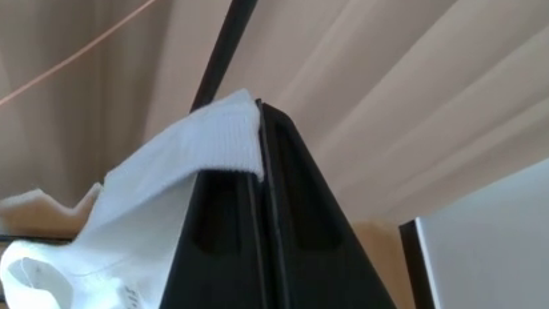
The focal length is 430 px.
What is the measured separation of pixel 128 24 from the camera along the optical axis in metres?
0.617

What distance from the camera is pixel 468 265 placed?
1.450 meters

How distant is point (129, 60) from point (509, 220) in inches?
45.83

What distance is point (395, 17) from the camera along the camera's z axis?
65.5cm

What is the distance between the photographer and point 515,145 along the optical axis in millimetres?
1145

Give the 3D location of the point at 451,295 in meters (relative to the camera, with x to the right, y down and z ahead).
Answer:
(0.567, 0.455, 1.502)

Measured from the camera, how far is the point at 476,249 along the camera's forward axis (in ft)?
4.685

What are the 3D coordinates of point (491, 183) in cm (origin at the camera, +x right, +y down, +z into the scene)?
(63.7, 8.3, 137.3)

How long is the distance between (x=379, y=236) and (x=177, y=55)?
1.186 metres

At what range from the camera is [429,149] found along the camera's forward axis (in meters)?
1.129

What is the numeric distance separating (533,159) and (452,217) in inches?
14.07

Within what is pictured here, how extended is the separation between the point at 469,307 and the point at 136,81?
4.078 ft

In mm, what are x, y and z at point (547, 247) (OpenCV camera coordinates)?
(708, 241, 1234)

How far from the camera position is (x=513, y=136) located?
109.5 centimetres

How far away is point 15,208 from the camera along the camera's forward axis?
1188 mm

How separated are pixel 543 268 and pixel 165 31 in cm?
116.4

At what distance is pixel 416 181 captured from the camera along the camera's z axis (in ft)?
4.327
